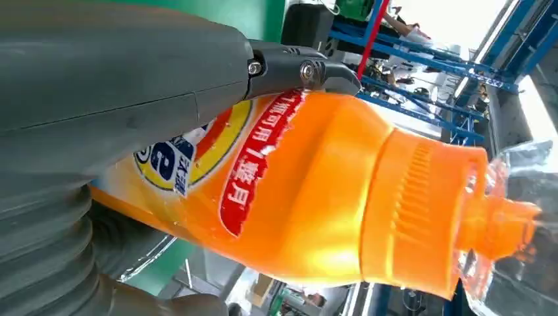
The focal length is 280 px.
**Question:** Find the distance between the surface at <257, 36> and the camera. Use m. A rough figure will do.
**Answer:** I'd say 0.70 meters.

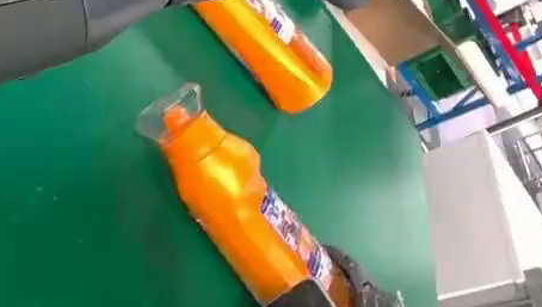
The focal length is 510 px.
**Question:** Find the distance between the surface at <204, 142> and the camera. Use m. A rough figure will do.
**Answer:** I'd say 0.38 meters.

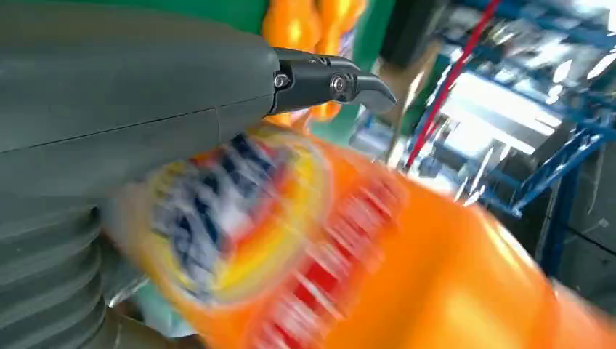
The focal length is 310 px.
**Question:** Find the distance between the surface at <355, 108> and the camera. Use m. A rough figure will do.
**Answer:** I'd say 0.94 meters.

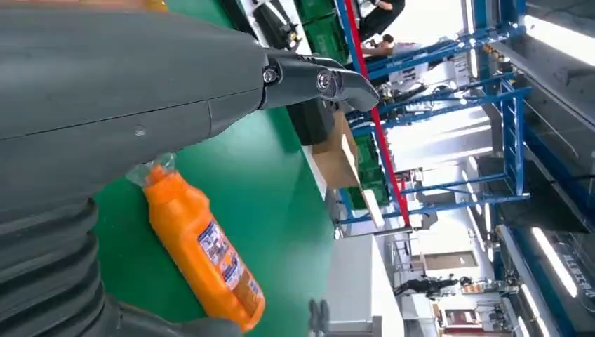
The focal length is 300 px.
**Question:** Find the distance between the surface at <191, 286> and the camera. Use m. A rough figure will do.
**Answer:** I'd say 0.41 meters.

